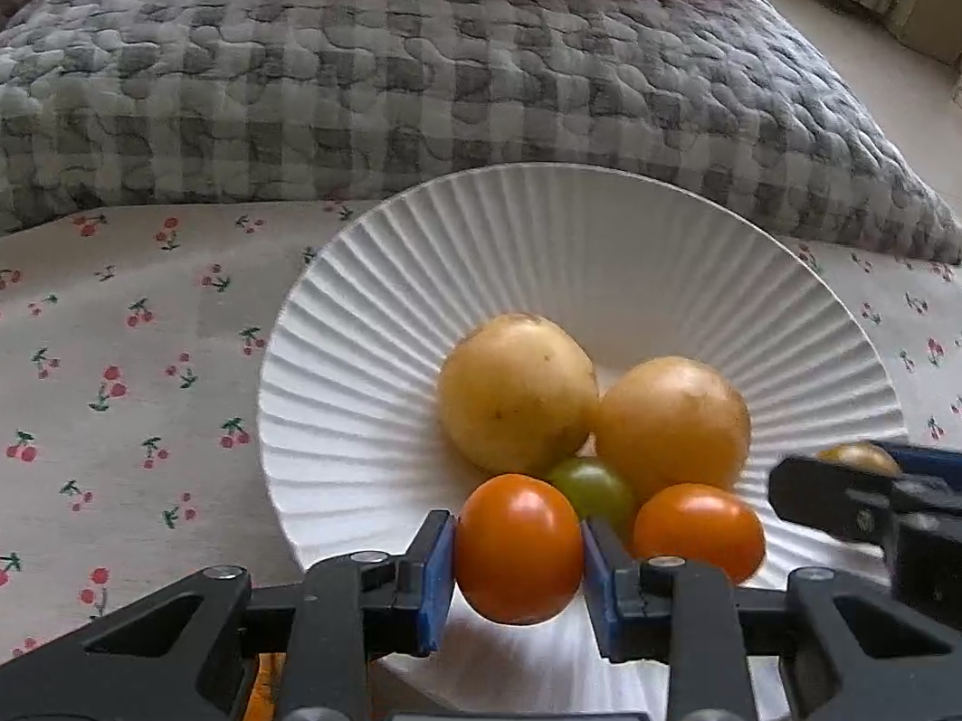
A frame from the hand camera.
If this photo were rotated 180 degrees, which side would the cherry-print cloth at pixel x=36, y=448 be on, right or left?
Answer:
right
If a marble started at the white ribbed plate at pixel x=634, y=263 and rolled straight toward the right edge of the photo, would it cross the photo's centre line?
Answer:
no
